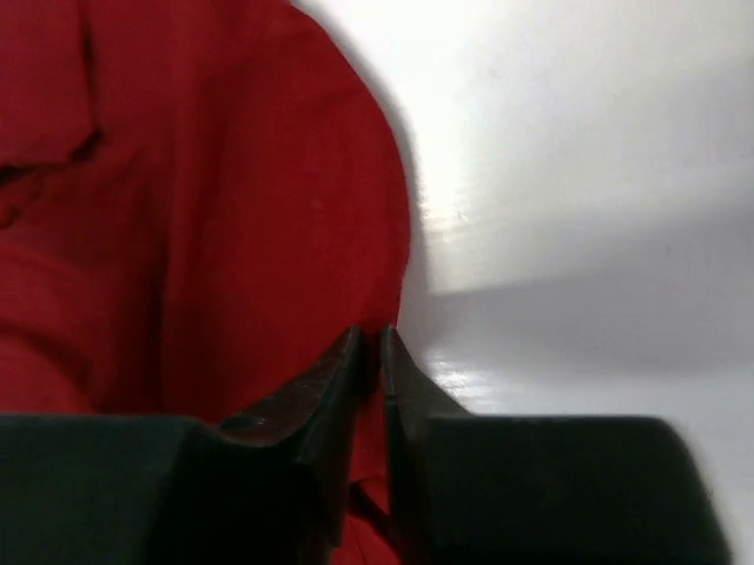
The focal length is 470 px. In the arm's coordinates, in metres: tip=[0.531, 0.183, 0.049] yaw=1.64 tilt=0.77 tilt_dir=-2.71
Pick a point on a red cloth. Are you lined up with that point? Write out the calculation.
Red cloth: pixel (186, 258)
Spot straight below the gripper: (388, 323)
Offset right in the image: about -0.086 m
Offset up in the image: about 0.021 m
Image right, in the arm's axes = (cos(yaw), sin(yaw)) = (cos(1.64), sin(1.64)) = (-0.069, 0.998)
Image up, in the arm's axes = (-sin(yaw), cos(yaw)) = (-0.998, -0.069)
Move = offset right * image right + offset up * image up = -0.086 * (-0.069, 0.998) + 0.021 * (-0.998, -0.069) = (-0.015, -0.087) m
Goal = tip + move = (0.531, 0.183) + (-0.015, -0.087) = (0.516, 0.096) m
Distance to move = sqrt((-0.015)^2 + (-0.087)^2) = 0.088 m
Lined up (within 0.02 m)? 0.088 >= 0.02, so no
